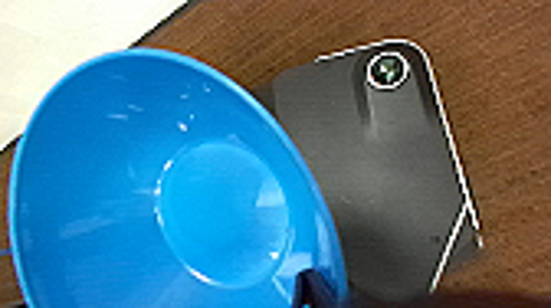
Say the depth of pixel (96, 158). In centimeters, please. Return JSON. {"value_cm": 18.2}
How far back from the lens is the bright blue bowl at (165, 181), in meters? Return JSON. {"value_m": 0.201}
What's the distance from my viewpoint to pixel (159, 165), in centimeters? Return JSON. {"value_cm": 20.1}
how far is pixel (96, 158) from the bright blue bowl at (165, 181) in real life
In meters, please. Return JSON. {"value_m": 0.043}
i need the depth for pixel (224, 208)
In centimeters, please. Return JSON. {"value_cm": 18.1}
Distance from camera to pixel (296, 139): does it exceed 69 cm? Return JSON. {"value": false}
